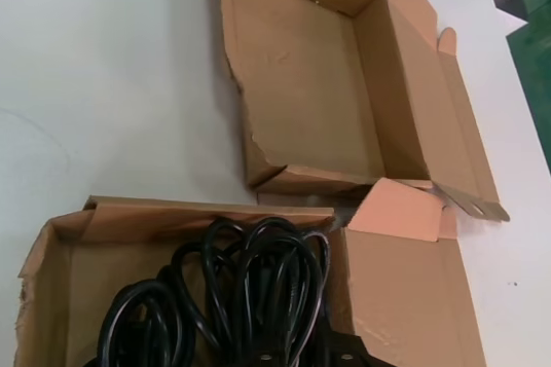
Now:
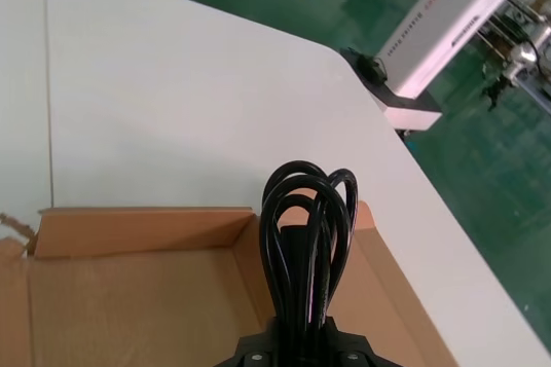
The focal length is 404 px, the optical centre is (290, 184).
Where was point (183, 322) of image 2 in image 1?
[317, 51]
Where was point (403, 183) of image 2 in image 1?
[485, 37]
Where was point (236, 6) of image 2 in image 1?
out of view
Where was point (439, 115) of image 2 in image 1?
[524, 24]
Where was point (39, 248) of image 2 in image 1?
out of view
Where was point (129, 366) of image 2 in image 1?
[285, 59]
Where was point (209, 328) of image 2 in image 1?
[332, 62]
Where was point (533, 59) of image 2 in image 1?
out of view
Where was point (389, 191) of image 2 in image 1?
[472, 38]
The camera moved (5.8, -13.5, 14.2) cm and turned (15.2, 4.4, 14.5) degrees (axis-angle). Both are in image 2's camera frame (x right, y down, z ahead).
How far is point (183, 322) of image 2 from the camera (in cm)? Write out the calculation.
Same point in image 1: (317, 51)
Lens distortion: small
Without the rotation = (317, 51) rotated by (-15.2, -4.4, -14.5) degrees = (266, 163)
Disparity in y = 163 - 322 = -159 px
Pixels from centre = 163 - 184 = -21 px
Depth = (focal length × move down - pixels from centre × move ahead) / disparity = (404 × (-13.5) - (-21) × 14.2) / (-159) = (-5454 - (-298.2)) / (-159) = -5155.8 / (-159) = 32.4 cm
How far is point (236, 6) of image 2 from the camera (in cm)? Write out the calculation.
Same point in image 1: out of view, so can't triangulate
Depth by eye ≈ 266.1 cm
